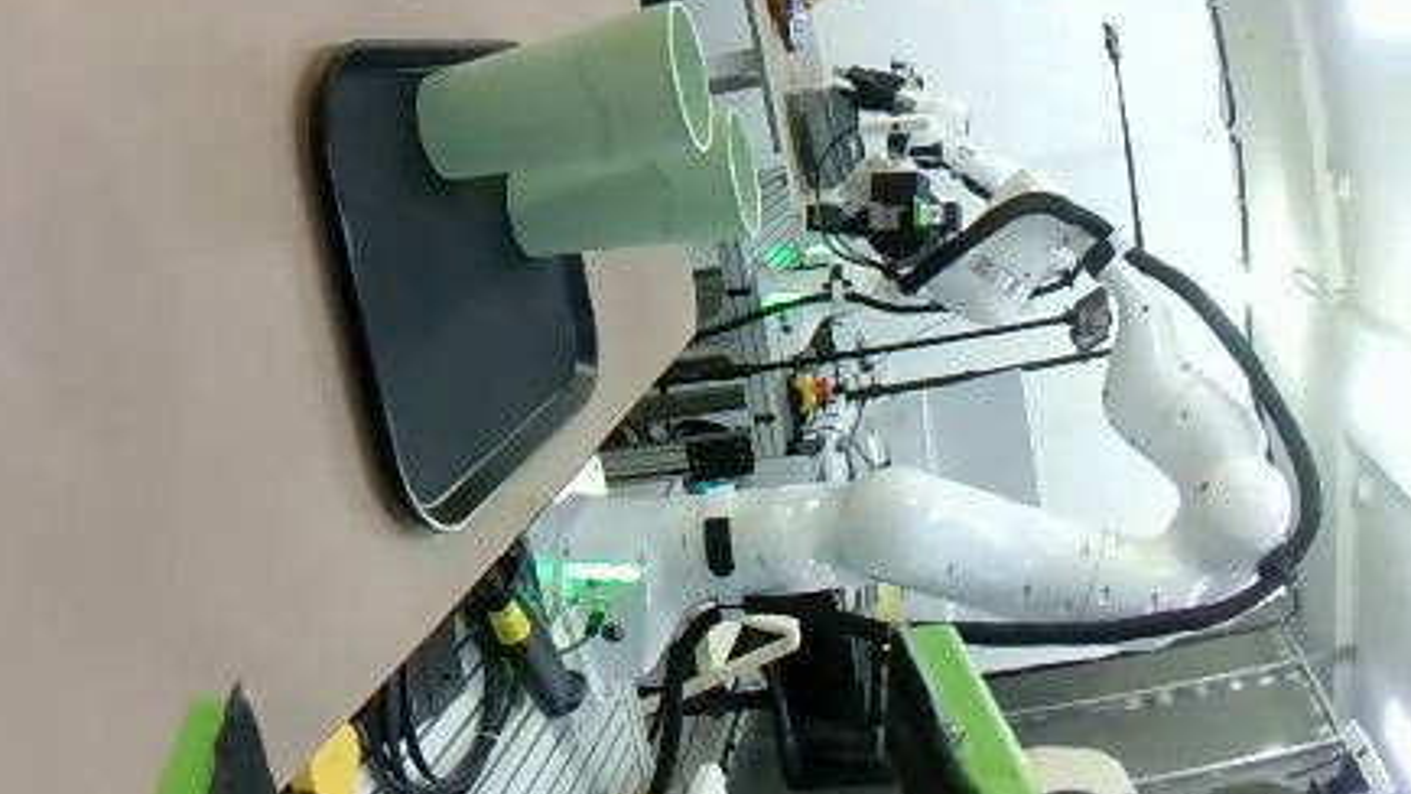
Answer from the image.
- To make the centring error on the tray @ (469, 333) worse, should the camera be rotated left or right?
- right
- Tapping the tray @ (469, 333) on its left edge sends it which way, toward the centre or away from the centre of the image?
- toward the centre
